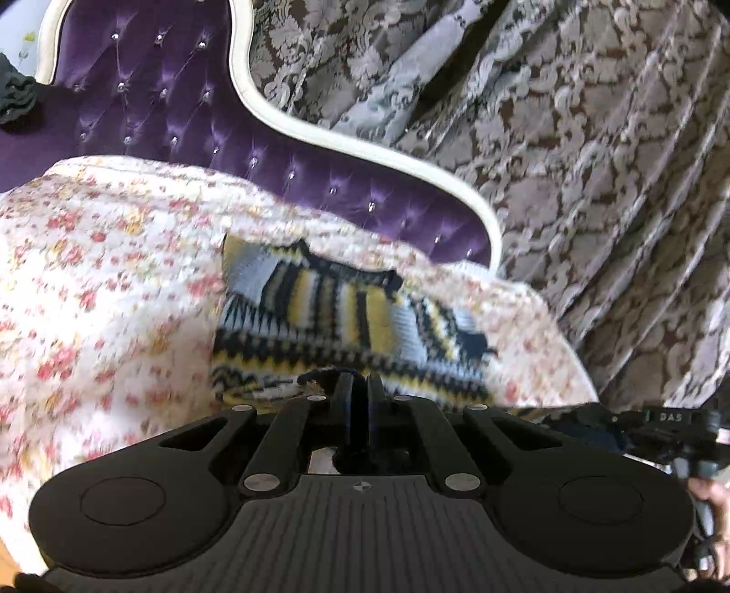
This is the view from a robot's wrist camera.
pixel column 182, row 332 depth estimate:
303 mm
closer: pixel column 593, row 106 or pixel column 395, row 343:
Pixel column 395, row 343
spatial distance pixel column 182, row 332 to pixel column 161, row 366:
49 mm
pixel column 362, row 208 camera depth:
743 mm
pixel column 143, row 217 or pixel column 161, row 366 nearer camera:
Pixel column 161, row 366
Euclidean pixel column 395, row 343–pixel column 408, row 95:
526 mm
pixel column 408, row 95 depth value:
617 mm
